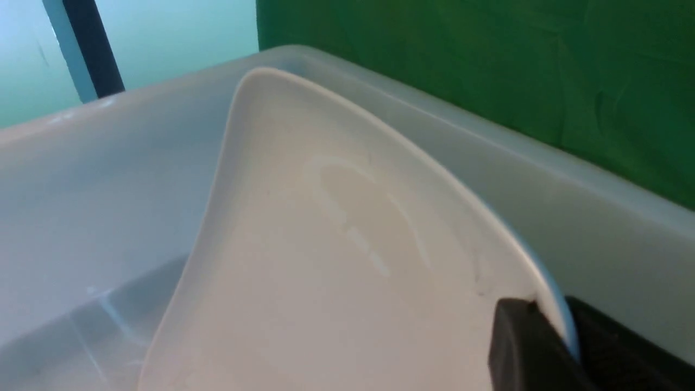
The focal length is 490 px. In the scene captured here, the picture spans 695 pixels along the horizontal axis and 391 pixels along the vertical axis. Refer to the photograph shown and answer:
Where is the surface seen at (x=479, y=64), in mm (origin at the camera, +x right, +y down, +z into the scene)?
(79, -91, 321)

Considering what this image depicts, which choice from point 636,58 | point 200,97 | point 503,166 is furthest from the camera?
point 200,97

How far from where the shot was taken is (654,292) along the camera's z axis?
0.252 m

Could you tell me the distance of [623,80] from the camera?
0.254 m

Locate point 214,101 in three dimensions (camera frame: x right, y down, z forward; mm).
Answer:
(-111, -80, 382)

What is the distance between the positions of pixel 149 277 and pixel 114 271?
0.028 metres

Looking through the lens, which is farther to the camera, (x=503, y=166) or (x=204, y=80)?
(x=204, y=80)

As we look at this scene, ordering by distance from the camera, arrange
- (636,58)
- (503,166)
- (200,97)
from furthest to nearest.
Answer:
(200,97) > (503,166) > (636,58)

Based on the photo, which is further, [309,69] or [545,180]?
[309,69]

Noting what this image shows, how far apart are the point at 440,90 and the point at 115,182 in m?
0.245

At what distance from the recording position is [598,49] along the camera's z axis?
25.8 centimetres

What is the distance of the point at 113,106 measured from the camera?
13.60 inches

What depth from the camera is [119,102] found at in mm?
349

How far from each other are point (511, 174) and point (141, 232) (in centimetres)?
28.3

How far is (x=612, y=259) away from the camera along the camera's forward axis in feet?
0.867

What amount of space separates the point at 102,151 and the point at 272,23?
228mm

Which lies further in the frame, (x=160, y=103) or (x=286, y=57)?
(x=286, y=57)

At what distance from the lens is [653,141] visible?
10.10 inches

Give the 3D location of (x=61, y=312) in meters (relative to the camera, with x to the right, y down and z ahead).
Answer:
(-0.225, 0.082, 0.375)

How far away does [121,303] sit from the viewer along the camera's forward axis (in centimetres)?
39.0

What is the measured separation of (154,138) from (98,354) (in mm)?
160

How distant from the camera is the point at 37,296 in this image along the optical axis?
360mm

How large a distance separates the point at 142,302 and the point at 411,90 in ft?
0.875
